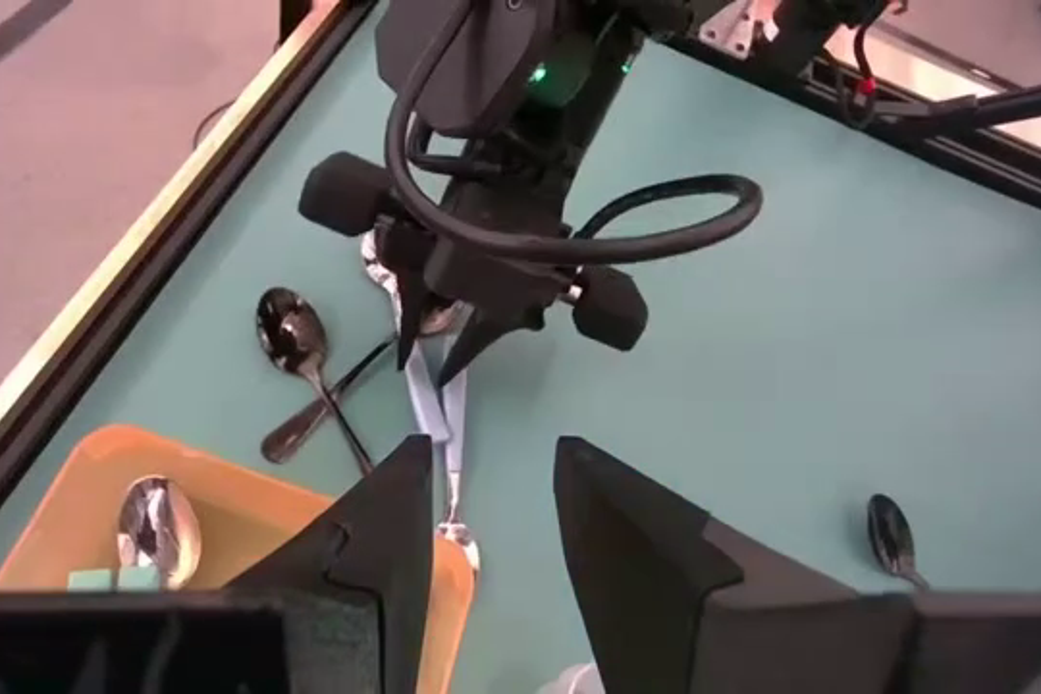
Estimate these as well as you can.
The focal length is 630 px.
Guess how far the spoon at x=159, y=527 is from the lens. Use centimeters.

Roughly 30.1 centimeters from the viewpoint.

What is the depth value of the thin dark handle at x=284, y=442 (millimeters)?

355 millimeters.

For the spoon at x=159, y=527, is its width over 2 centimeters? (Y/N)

Y

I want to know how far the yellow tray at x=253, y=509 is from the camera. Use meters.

Approximately 0.312 meters.

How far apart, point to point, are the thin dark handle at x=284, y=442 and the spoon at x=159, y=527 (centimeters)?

Around 7.9 centimeters.

